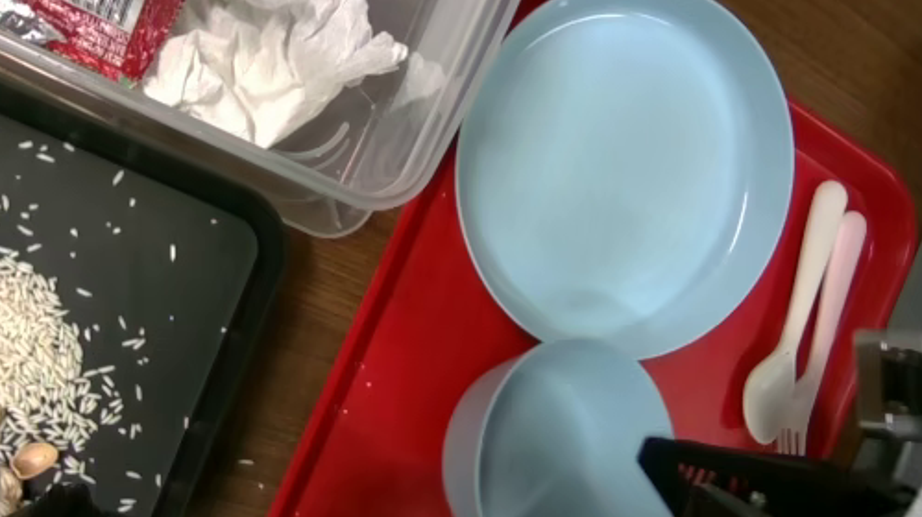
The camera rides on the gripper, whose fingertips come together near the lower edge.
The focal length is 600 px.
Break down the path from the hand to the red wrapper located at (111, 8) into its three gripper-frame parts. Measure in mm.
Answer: Left 105 millimetres, up 74 millimetres and forward 178 millimetres.
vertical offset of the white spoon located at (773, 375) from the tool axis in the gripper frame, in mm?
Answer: Down 116 millimetres.
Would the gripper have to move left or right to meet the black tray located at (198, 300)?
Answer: Left.
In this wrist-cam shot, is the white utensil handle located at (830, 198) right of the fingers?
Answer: Yes.
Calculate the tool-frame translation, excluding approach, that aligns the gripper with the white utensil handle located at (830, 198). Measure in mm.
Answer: Right 254 millimetres and down 25 millimetres.
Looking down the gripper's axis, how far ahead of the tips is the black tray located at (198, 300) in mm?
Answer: Around 174 millimetres.
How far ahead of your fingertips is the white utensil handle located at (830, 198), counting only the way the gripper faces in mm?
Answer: Around 267 millimetres.
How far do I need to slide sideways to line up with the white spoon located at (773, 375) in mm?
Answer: Right 219 millimetres.
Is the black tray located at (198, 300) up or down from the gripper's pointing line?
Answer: Down.
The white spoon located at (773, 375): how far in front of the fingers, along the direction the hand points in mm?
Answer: Around 220 millimetres.
